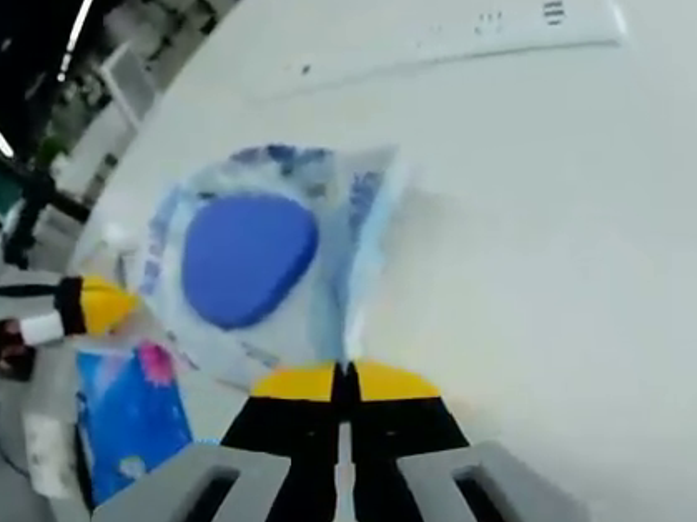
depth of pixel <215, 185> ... 0.220 m
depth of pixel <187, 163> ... 0.317 m
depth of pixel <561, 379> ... 0.090 m
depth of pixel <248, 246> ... 0.179 m
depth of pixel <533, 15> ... 0.145 m
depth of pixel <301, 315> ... 0.150 m
